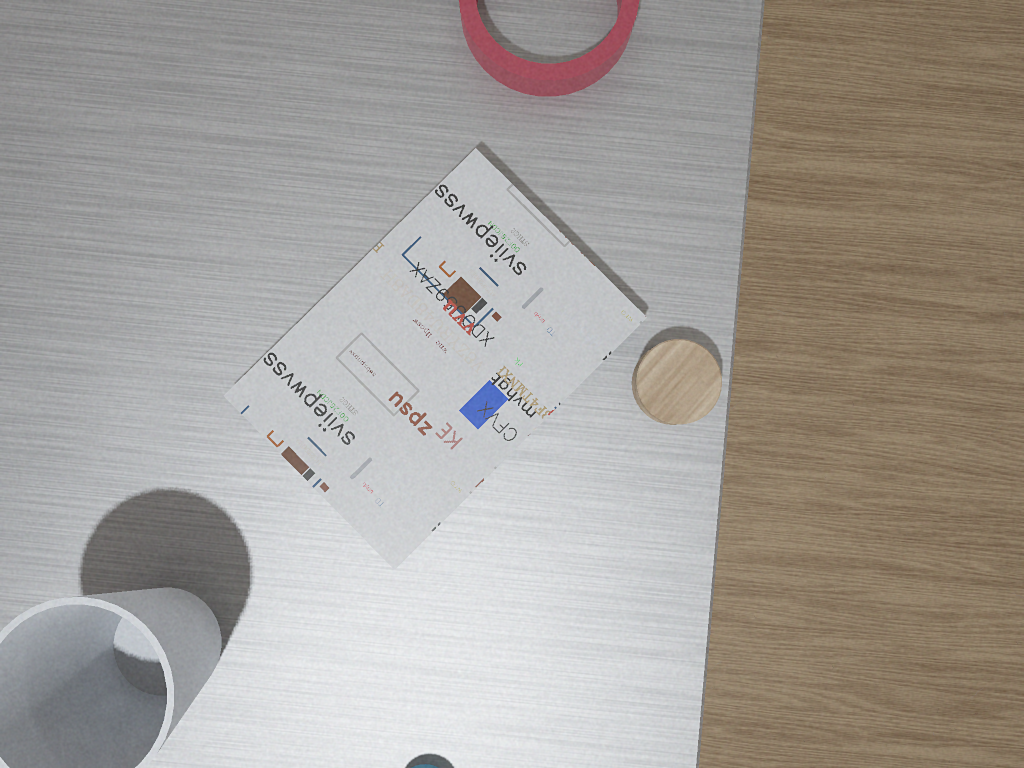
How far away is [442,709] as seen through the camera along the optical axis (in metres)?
0.507

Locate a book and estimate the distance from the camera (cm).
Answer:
(435, 358), 49.8 cm

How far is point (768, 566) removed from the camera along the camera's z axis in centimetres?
116.1

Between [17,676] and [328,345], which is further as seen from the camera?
[328,345]

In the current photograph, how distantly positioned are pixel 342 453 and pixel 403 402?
4.0cm

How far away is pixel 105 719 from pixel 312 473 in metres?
0.150

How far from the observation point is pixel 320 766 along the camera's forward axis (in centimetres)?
50.5

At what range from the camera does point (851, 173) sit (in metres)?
1.188

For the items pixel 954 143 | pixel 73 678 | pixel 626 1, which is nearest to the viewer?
pixel 73 678

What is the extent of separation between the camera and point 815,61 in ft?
3.922

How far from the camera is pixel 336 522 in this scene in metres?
0.512

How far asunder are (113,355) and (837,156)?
0.942m

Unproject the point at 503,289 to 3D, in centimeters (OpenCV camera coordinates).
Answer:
(-0.4, -4.8, 50.0)

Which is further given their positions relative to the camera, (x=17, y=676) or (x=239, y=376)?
(x=239, y=376)

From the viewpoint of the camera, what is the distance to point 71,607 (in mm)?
428

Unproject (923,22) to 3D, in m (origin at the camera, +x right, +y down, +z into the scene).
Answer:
(0.504, -0.443, 1.198)

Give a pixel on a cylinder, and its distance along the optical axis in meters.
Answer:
[677, 382], 0.495 meters

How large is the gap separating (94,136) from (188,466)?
0.184 m

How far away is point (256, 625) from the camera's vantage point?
1.670ft
